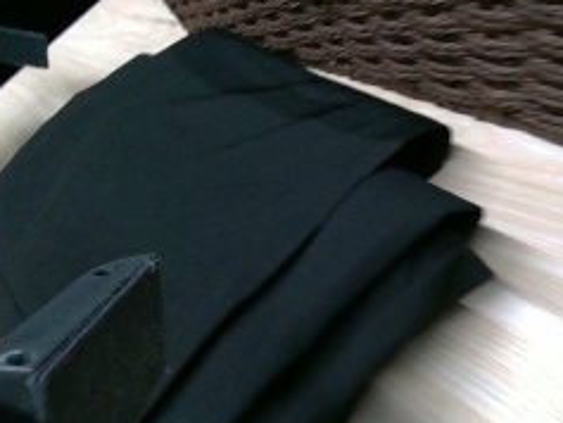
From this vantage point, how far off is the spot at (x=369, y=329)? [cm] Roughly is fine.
15 centimetres.
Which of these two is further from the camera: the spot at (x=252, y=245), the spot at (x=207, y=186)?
The spot at (x=207, y=186).
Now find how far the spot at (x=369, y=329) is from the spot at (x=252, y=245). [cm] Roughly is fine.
5 centimetres.
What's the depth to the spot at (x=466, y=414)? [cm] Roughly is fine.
15 centimetres.
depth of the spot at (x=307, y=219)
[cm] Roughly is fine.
18 centimetres.
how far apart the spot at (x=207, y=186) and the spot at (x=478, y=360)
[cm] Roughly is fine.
13 centimetres.
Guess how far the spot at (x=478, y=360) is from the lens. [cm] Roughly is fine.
16 centimetres.
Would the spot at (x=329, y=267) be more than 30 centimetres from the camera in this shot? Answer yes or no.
No.
